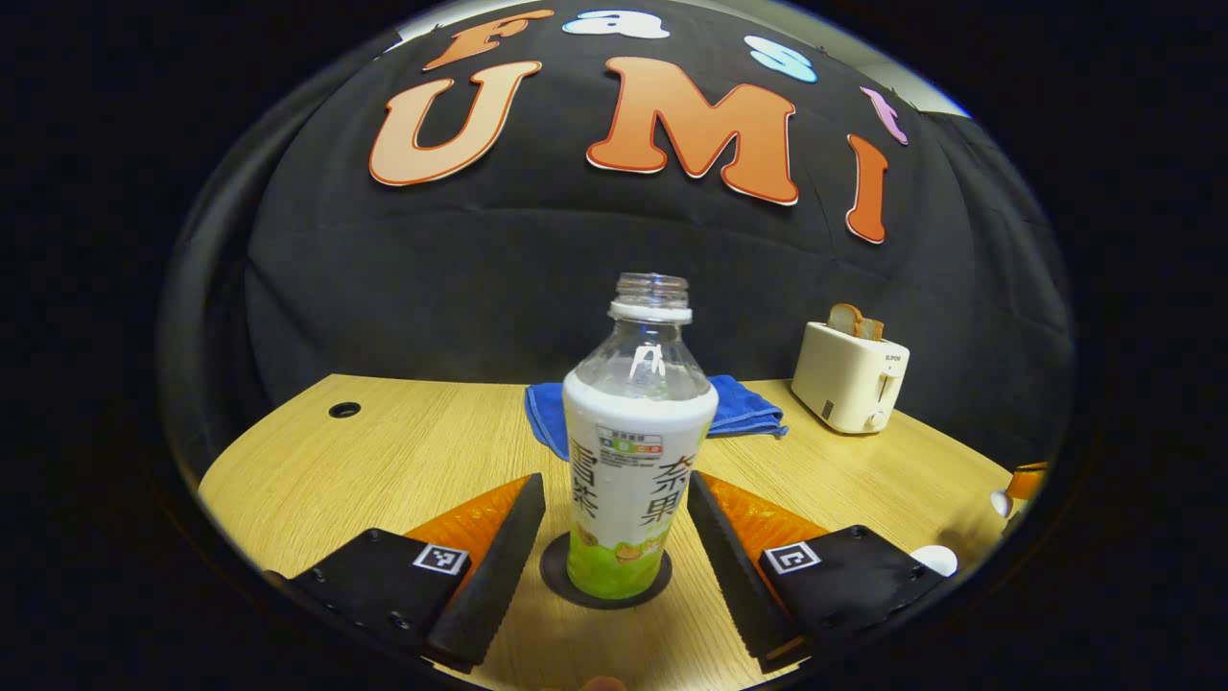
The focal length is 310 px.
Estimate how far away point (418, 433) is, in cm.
33.4
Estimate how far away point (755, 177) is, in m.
0.407
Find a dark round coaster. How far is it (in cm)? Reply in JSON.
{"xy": [556, 579], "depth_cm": 16.3}
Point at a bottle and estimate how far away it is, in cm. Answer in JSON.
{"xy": [637, 390], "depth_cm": 10.4}
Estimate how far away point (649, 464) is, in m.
0.105
